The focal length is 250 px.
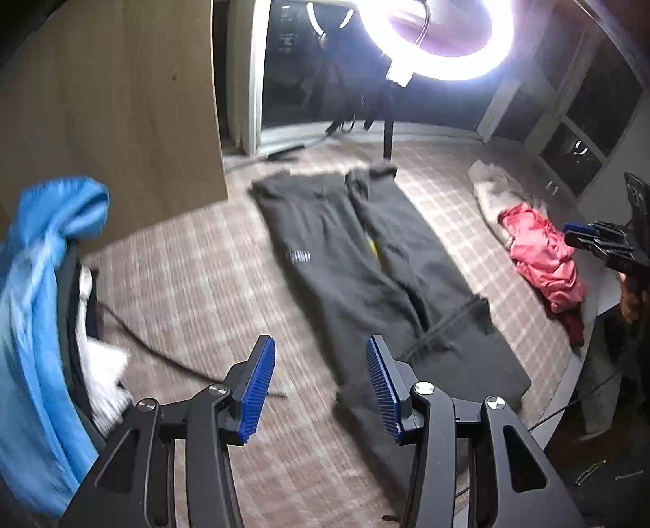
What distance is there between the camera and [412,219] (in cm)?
37.8

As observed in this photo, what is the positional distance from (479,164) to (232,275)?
1.986ft

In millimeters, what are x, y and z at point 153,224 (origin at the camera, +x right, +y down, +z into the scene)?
(-251, -70, 308)

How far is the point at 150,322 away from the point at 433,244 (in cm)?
40.9

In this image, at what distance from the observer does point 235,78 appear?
32.7 centimetres

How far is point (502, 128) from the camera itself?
2.532 feet

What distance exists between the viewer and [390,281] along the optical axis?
1.010ft

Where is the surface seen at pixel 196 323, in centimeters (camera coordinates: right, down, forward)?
(-14.0, 6.0, 25.2)

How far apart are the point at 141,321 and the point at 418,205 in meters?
0.46

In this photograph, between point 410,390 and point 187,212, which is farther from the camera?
point 187,212

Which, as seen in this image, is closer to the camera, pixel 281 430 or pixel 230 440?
pixel 230 440

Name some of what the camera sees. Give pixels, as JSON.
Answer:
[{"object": "hem band", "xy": [446, 324]}, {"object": "wooden panel", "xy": [109, 102]}, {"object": "black cord", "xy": [176, 365]}, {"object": "ring light", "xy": [441, 37]}]

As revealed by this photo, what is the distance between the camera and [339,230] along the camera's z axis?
0.34 meters

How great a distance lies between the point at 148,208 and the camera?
290mm

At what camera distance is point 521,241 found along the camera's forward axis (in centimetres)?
37.1

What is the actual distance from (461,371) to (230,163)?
48.3cm

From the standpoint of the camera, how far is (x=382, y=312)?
0.29m

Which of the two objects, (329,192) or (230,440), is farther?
(329,192)
